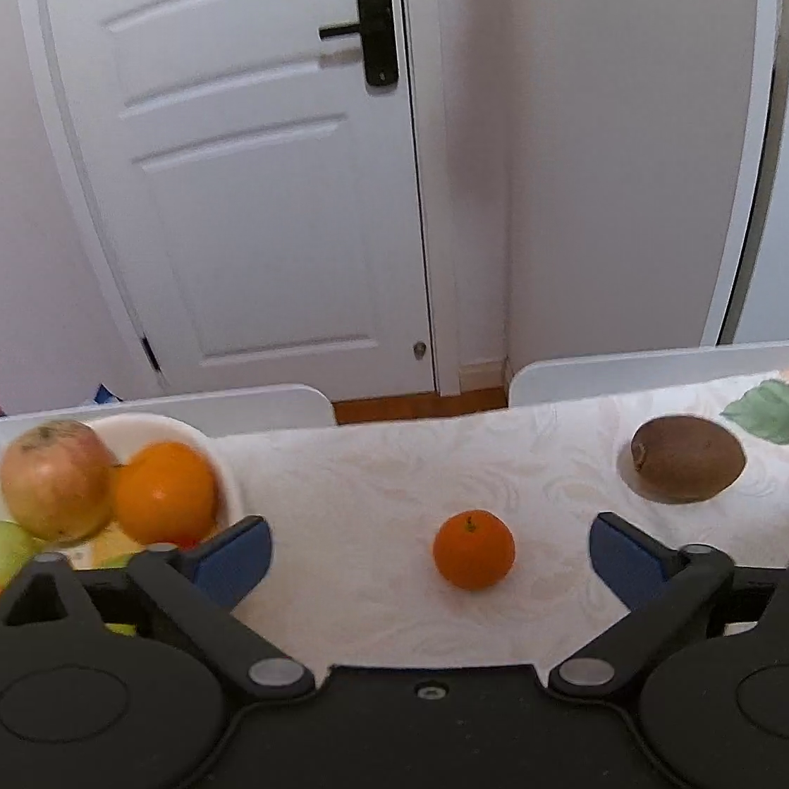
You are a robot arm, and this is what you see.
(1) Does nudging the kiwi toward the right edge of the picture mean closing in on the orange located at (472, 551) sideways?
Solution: No.
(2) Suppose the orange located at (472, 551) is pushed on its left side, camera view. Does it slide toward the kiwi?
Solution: Yes.
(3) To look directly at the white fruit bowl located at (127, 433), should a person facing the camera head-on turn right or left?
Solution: Right.
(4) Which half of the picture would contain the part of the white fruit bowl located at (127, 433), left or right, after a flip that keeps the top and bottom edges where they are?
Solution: Right.
